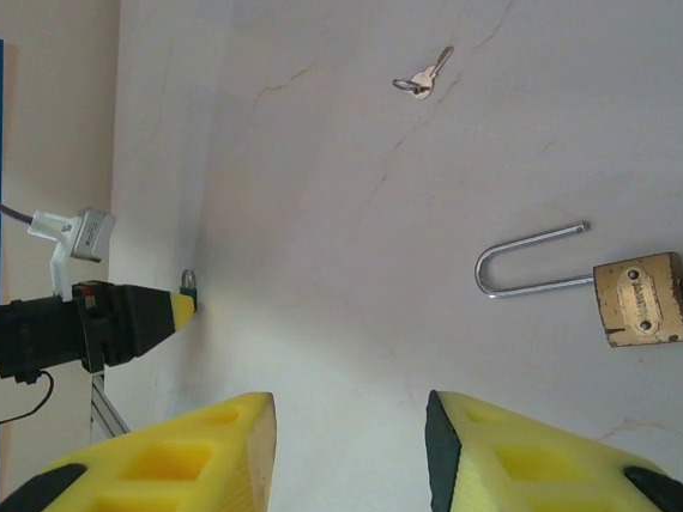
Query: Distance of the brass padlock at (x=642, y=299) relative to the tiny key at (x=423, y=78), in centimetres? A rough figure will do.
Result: 15
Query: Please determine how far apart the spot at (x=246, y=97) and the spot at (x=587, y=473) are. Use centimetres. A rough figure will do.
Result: 38
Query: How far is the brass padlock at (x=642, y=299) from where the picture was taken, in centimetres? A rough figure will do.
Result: 16
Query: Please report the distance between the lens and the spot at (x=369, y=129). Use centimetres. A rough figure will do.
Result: 27
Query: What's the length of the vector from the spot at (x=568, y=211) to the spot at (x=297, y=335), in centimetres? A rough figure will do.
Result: 20
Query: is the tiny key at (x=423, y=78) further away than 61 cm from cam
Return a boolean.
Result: false
